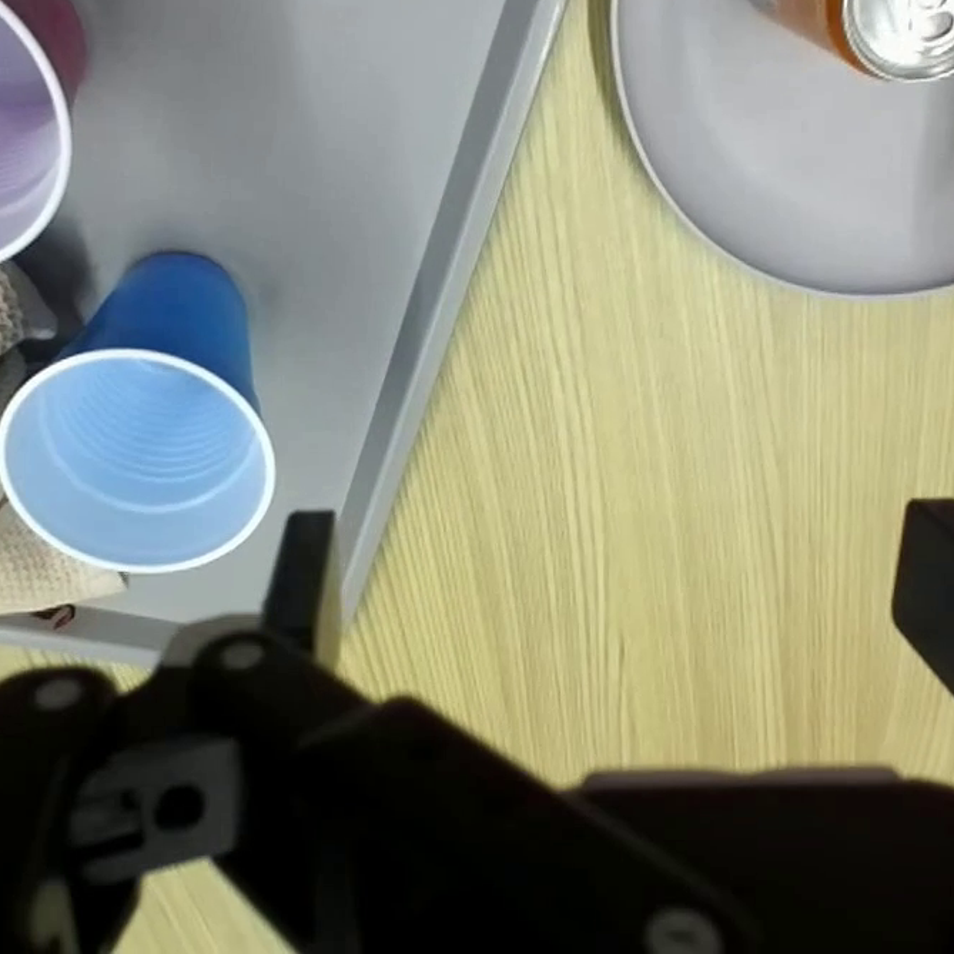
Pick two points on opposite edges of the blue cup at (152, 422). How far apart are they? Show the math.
True span ≈ 9.0 cm
Edge pixels: (68, 345), (260, 520)
Span in the image = √((260 - 68)² + (520 - 345)²) = 260 px
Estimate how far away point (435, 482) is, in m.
0.514
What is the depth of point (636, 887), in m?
0.074
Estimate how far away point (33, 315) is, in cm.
41.3
